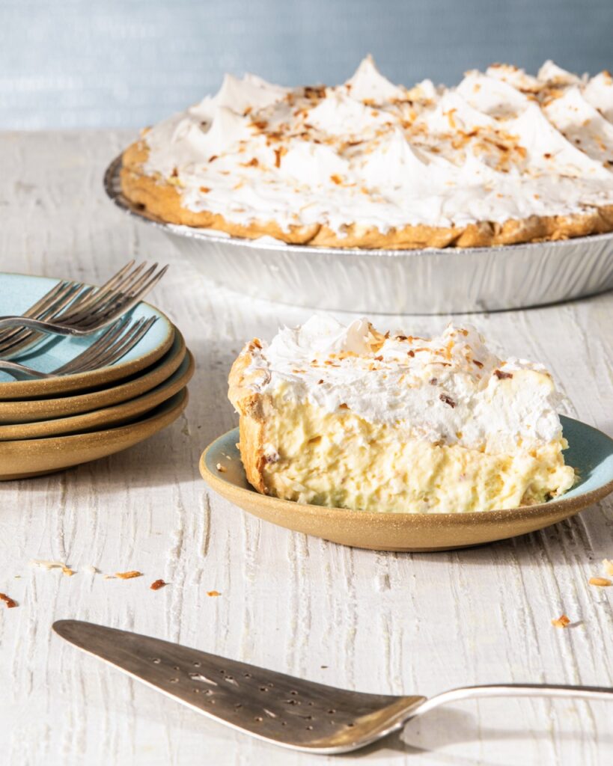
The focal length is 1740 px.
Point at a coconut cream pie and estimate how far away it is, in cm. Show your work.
Location: (397, 420)
Opposite edges: (229, 396), (566, 445)
Apparent size = sqrt((566 - 229)**2 + (445 - 396)**2) = 341 px
Physical size ~ 11.5 cm
Distance = focal length * physical size / apparent size = 1740 * 11.5 / 341 = 58.7 cm
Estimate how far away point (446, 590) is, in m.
0.574
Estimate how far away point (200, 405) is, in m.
0.736
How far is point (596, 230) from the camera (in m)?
0.856
